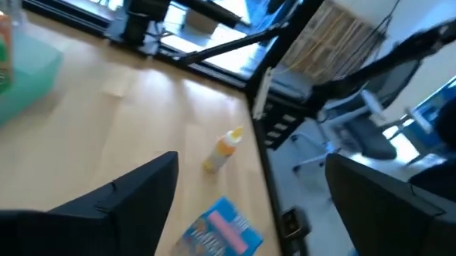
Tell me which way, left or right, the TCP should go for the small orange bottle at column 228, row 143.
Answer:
Left.
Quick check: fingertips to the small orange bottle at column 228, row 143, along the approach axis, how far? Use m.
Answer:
Around 0.307 m.
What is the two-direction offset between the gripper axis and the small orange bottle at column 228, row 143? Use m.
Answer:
0.011 m left / 0.135 m down.
